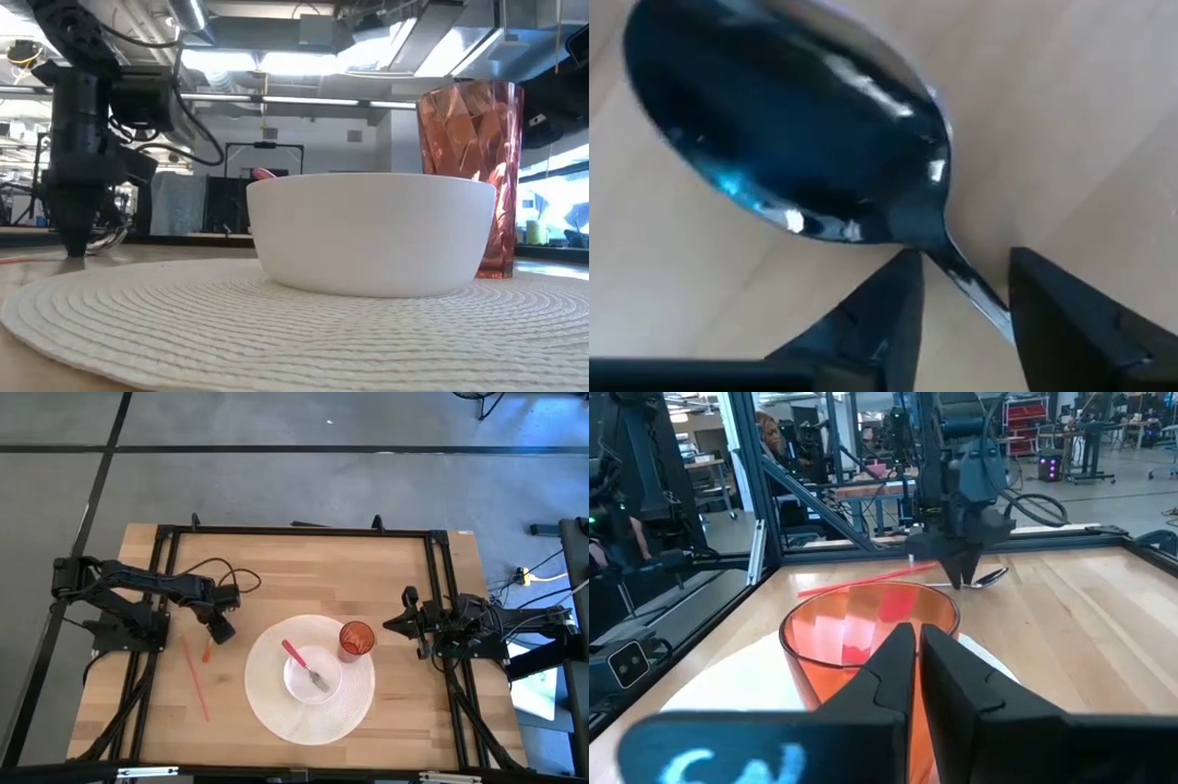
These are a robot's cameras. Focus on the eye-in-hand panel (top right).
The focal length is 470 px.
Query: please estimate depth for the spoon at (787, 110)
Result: 0.087 meters
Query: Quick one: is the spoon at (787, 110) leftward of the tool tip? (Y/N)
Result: Y
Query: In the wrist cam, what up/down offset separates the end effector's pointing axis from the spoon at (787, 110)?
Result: 0.039 meters up
